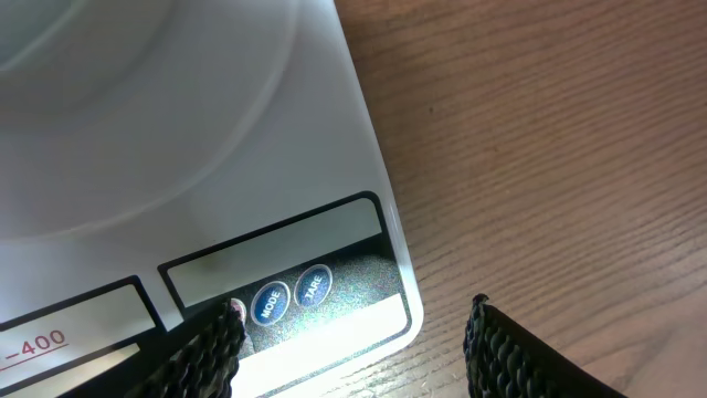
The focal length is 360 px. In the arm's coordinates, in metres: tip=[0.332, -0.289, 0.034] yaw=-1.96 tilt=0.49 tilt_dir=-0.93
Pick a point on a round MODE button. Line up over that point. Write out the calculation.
Round MODE button: at (271, 303)
Going straight down, the gripper lands at: (334, 299)
Error right in the image: about -0.020 m
Error up in the image: about 0.001 m
Image right, in the arm's axes = (cos(yaw), sin(yaw)) = (cos(-1.96), sin(-1.96)) = (-0.379, -0.925)
Image up, in the arm's axes = (-sin(yaw), cos(yaw)) = (0.925, -0.379)
Move = error right * image right + error up * image up = -0.020 * (-0.379, -0.925) + 0.001 * (0.925, -0.379) = (0.009, 0.018) m
Goal = tip + move = (0.332, -0.289) + (0.009, 0.018) = (0.341, -0.271) m
Distance to move = sqrt(0.009^2 + 0.018^2) = 0.02012 m
Lined up before moving (within 0.02 m)? 0.02012 >= 0.02, so no
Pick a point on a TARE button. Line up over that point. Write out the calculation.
TARE button: at (313, 286)
Going straight down, the gripper lands at: (334, 299)
Error right in the image: about -0.006 m
Error up in the image: about 0.005 m
Image right, in the arm's axes = (cos(yaw), sin(yaw)) = (cos(-1.96), sin(-1.96)) = (-0.379, -0.925)
Image up, in the arm's axes = (-sin(yaw), cos(yaw)) = (0.925, -0.379)
Move = error right * image right + error up * image up = -0.006 * (-0.379, -0.925) + 0.005 * (0.925, -0.379) = (0.007, 0.004) m
Goal = tip + move = (0.332, -0.289) + (0.007, 0.004) = (0.339, -0.285) m
Distance to move = sqrt(0.007^2 + 0.004^2) = 0.008 m
Lined up before moving (within 0.02 m)? 0.008 < 0.02, so yes
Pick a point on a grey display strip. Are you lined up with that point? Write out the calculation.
Grey display strip: at (276, 249)
Going straight down, the gripper lands at: (334, 299)
Error right in the image: about -0.018 m
Error up in the image: about 0.018 m
Image right, in the arm's axes = (cos(yaw), sin(yaw)) = (cos(-1.96), sin(-1.96)) = (-0.379, -0.925)
Image up, in the arm's axes = (-sin(yaw), cos(yaw)) = (0.925, -0.379)
Move = error right * image right + error up * image up = -0.018 * (-0.379, -0.925) + 0.018 * (0.925, -0.379) = (0.023, 0.010) m
Goal = tip + move = (0.332, -0.289) + (0.023, 0.010) = (0.355, -0.279) m
Distance to move = sqrt(0.023^2 + 0.010^2) = 0.025 m
Lined up (within 0.02 m)? 0.025 >= 0.02, so no
